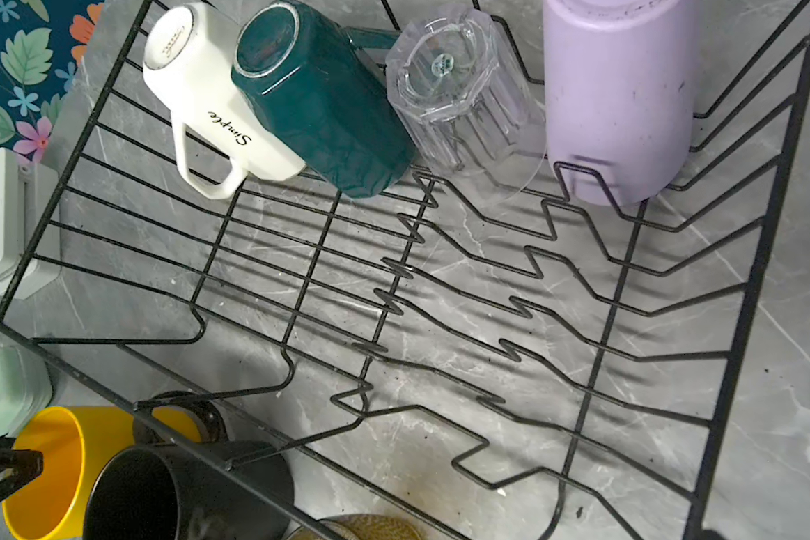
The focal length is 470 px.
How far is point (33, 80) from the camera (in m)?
0.63
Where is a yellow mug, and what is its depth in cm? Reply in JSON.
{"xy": [65, 442], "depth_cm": 33.8}
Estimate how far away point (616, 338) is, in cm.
29.6
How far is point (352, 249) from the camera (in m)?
0.38
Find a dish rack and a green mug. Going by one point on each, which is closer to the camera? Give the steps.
Dish rack: pixel (483, 372), depth ≈ 32.0 cm
Green mug: pixel (306, 81), depth ≈ 26.0 cm
Comparison: 26.0 < 32.0
Answer: green mug
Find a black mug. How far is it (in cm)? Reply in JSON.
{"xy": [153, 482], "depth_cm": 31.9}
